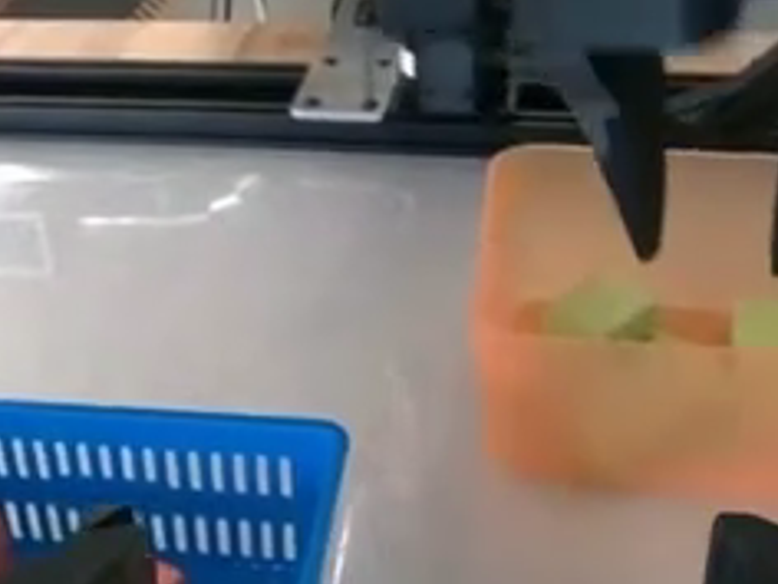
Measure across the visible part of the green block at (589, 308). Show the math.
Real span ≈ 3.8 cm
Endpoints: (552, 306), (658, 312)
Span in pixels = √((658 − 552)² + (312 − 306)²) = 106 px
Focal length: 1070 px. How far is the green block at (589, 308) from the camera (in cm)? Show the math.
Distance from the camera = focal length × real span ÷ span in pixels = 1070 × 3.8 ÷ 106 = 38.4 cm
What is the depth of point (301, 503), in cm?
31.9
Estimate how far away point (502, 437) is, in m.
0.354
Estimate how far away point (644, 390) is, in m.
0.326
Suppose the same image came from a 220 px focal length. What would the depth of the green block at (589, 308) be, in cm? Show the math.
Distance from the camera = focal length × real span ÷ span in pixels = 220 × 3.8 ÷ 106 = 7.9 cm
